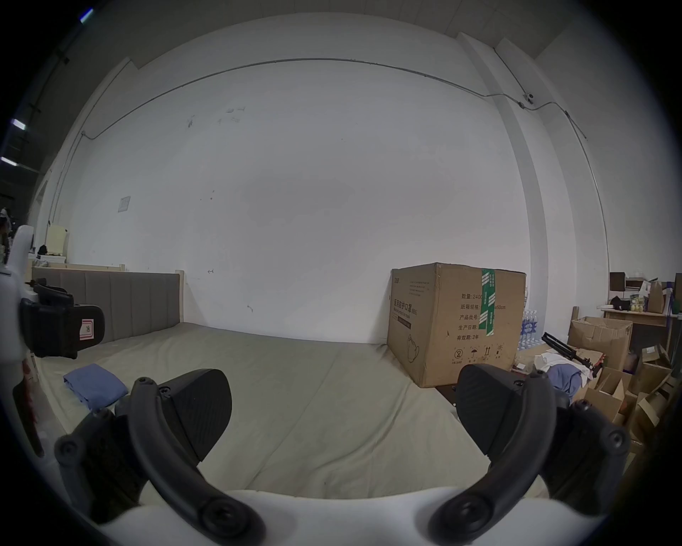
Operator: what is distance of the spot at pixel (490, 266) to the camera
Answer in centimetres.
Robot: The spot at pixel (490, 266) is at a depth of 132.7 centimetres.
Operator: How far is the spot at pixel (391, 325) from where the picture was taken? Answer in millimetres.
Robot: The spot at pixel (391, 325) sits 1211 millimetres from the camera.
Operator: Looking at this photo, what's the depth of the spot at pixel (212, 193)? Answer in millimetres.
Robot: The estimated depth of the spot at pixel (212, 193) from the camera is 1259 millimetres.
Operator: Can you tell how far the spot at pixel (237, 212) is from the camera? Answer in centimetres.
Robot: The spot at pixel (237, 212) is at a depth of 126.7 centimetres.
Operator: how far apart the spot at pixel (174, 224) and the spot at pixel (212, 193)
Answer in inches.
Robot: The estimated distance from the spot at pixel (212, 193) to the spot at pixel (174, 224) is 16.5 inches.
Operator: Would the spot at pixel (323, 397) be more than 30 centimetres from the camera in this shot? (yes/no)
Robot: yes
